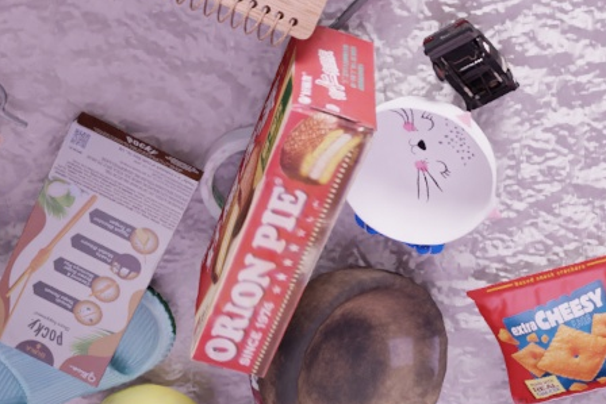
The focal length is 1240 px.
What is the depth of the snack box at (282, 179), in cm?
86.9
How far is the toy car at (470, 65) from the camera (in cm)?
85.3
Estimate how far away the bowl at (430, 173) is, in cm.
89.4
